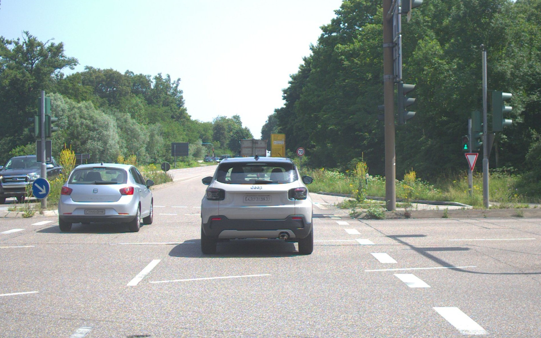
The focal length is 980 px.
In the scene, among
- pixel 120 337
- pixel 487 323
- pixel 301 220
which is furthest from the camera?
pixel 301 220

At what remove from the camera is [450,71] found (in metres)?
52.5

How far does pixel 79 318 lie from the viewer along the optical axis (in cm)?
935

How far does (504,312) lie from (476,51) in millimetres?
40823

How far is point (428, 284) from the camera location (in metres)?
11.7

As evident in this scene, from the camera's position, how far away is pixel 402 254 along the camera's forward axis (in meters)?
15.8

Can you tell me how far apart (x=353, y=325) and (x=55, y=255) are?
25.1ft

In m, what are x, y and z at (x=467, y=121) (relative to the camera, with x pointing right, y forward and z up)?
(10.51, 52.38, 2.52)

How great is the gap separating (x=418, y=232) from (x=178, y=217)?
7.69 m

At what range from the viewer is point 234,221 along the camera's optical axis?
14.5m

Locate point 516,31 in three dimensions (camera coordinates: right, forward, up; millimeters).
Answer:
(12093, 48381, 6729)

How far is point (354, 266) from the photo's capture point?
13876mm

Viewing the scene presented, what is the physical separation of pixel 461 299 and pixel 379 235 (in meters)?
9.76

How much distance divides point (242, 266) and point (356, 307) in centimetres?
399

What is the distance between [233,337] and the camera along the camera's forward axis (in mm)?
8327

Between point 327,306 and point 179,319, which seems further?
point 327,306

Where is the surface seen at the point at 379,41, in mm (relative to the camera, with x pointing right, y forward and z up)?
(6643, 59908, 7738)

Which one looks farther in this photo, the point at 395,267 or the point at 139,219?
the point at 139,219

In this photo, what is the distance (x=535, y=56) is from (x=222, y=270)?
38388 millimetres

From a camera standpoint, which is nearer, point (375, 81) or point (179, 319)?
point (179, 319)

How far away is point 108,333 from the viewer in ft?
27.8

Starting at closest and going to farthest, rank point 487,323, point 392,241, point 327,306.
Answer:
point 487,323
point 327,306
point 392,241

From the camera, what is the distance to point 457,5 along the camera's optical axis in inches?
2174
